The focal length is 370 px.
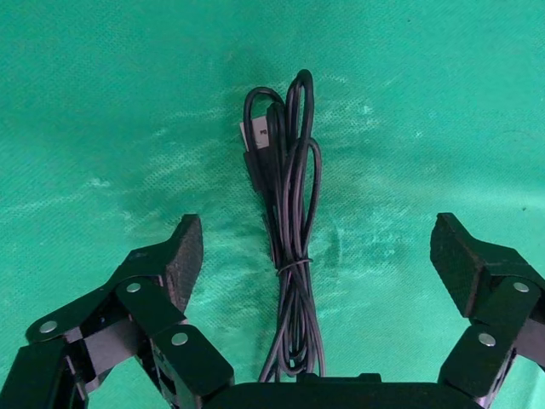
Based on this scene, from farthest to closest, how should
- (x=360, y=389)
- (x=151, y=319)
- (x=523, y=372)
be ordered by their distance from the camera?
(x=523, y=372) > (x=151, y=319) > (x=360, y=389)

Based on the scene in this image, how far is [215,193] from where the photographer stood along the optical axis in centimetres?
15.7

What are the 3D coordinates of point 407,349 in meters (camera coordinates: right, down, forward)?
(0.073, 0.078, 0.194)

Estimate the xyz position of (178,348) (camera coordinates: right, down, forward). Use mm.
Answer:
(-20, 31, 81)

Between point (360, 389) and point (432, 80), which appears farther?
point (432, 80)

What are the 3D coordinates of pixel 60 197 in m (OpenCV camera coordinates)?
(-0.081, -0.003, 0.147)

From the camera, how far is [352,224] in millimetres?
171

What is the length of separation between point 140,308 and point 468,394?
0.076 metres

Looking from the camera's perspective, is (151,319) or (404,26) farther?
(404,26)

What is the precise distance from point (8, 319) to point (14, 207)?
0.047 metres

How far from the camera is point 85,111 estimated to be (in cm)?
14.2

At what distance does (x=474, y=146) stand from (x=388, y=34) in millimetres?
68

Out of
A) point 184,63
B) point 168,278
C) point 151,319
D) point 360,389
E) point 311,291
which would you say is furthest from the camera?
point 311,291

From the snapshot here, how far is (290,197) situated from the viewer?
0.153 metres

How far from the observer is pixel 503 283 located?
98mm

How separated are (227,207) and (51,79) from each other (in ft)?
0.259

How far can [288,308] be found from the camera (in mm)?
165

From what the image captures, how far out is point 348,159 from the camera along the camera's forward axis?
0.164m

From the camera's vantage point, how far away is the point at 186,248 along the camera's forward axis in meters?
0.129

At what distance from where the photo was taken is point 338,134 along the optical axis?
0.527ft

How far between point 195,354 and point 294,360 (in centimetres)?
10.7

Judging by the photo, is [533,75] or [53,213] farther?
[533,75]

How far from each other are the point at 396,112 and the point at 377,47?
0.029m
